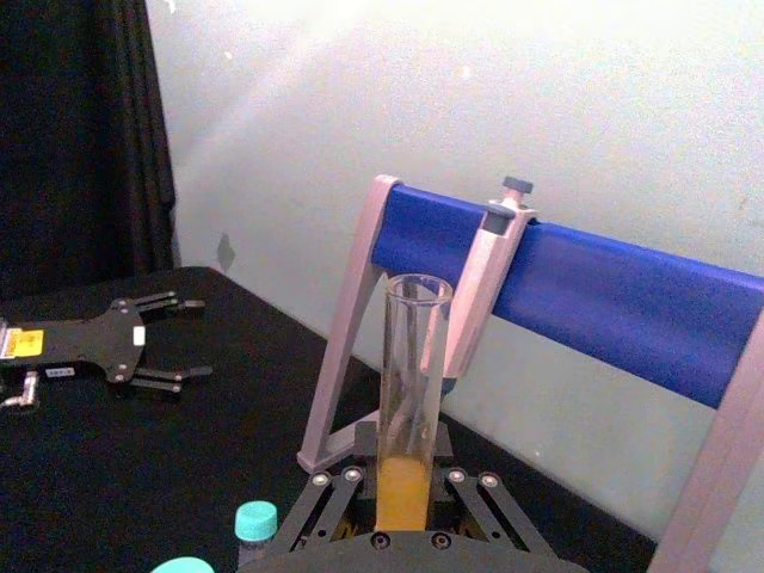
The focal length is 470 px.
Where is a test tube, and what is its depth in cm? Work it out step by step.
Pixel: (399, 399)
Edges: (381, 401), (438, 404)
Size in the image = √((438 − 381)² + (404 − 401)²) = 57 px
Real size ≈ 1.5 cm
Distance from the camera = focal length × real size ÷ size in the image = 470 × 1.5 ÷ 57 = 12.4 cm
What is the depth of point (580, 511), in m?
0.425
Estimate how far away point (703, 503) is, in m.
0.232
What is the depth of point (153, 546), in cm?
35.9
